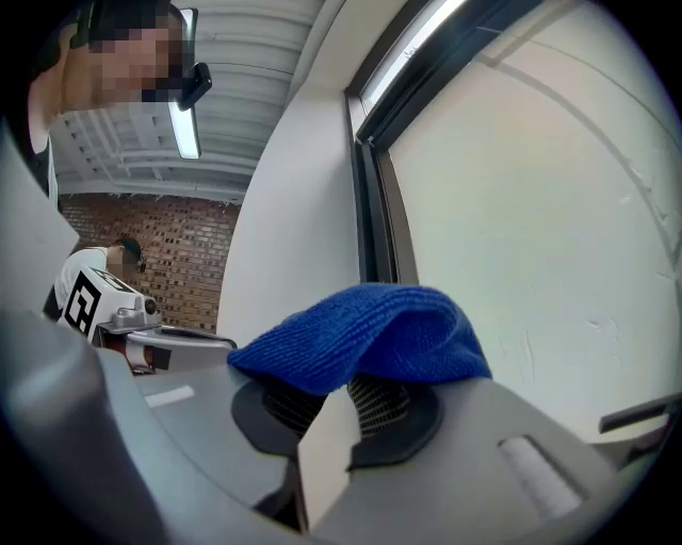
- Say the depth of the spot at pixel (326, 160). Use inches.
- 17.9 in
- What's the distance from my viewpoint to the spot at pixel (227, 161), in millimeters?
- 1243 mm
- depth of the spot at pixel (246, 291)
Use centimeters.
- 26.2 cm
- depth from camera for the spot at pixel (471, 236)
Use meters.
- 0.225 m
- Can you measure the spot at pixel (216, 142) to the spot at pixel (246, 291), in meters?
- 2.075 m
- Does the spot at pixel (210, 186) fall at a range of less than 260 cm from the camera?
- yes
